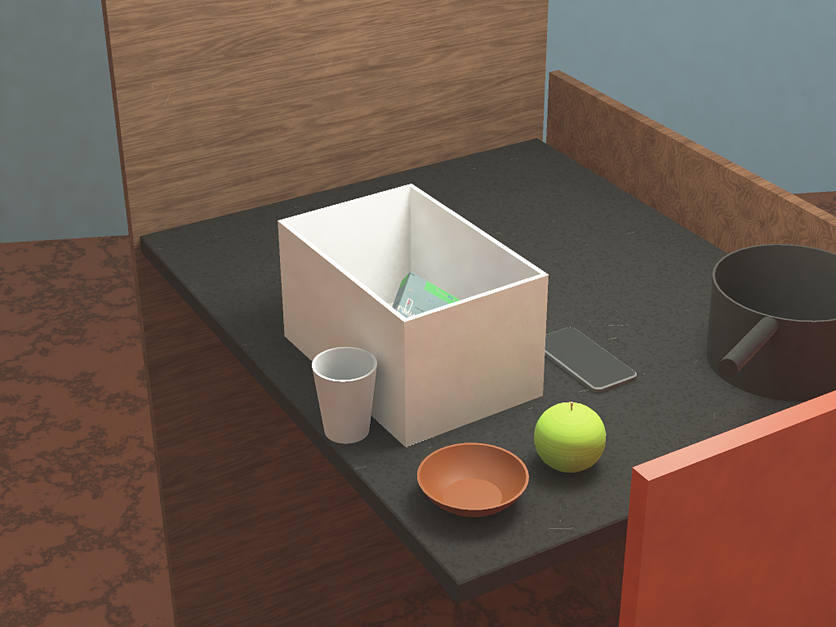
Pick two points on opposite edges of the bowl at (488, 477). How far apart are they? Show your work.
Real size ≈ 12.0 cm
Opposite edges: (419, 483), (528, 475)
Size in the image = √((528 − 419)² + (483 − 475)²) = 109 px
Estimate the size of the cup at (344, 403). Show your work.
Real size ≈ 11.2 cm
Opposite edges: (344, 347), (344, 442)
Size in the image = 442 − 347 = 95 px
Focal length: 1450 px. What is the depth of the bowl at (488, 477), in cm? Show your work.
Distance = focal length × real size ÷ size in the image = 1450 × 12.0 ÷ 109 = 159.6 cm
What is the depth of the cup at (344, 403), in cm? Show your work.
Distance = focal length × real size ÷ size in the image = 1450 × 11.2 ÷ 95 = 170.9 cm
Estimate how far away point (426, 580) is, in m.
2.824
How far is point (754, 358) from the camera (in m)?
1.761
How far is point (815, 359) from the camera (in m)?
1.740
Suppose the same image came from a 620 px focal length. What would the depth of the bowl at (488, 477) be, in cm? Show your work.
Distance = focal length × real size ÷ size in the image = 620 × 12.0 ÷ 109 = 68.3 cm
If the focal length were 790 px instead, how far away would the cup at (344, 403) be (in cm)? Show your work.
Distance = focal length × real size ÷ size in the image = 790 × 11.2 ÷ 95 = 93.1 cm
